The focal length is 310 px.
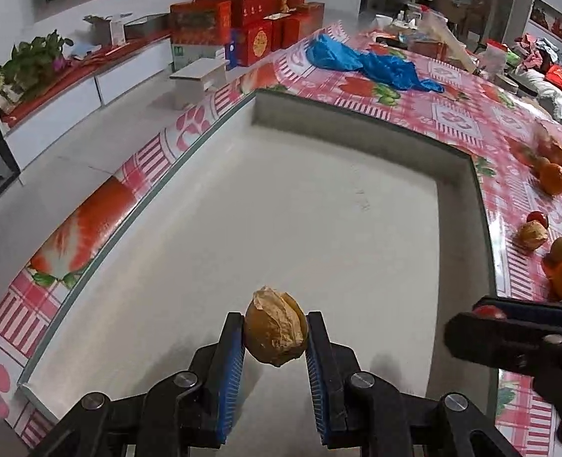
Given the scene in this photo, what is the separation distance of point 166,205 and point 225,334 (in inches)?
4.36

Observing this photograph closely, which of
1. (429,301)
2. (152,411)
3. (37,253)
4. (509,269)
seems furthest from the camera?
(509,269)

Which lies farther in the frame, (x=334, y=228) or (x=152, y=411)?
(x=334, y=228)

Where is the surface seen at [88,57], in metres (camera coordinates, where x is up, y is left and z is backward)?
(0.918, 1.004, -1.204)

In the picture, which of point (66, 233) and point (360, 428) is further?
point (66, 233)

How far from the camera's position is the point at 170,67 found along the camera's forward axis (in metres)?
1.720

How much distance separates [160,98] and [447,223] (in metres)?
1.617

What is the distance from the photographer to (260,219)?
0.207 m

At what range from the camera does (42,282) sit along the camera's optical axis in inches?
5.37

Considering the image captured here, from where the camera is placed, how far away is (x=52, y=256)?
0.469 ft

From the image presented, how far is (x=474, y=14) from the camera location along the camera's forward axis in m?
3.319

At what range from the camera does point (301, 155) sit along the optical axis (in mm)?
257

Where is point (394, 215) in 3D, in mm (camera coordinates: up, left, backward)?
(11, -84, -220)

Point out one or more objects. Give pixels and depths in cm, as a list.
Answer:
- tan husked fruit [276,325]: 10.3 cm
- white tray [221,200]: 21.7 cm

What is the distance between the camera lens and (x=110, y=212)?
176 mm

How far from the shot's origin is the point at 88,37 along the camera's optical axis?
124.2 cm

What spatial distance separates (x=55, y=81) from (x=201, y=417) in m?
1.633

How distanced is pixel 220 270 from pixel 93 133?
1428 mm
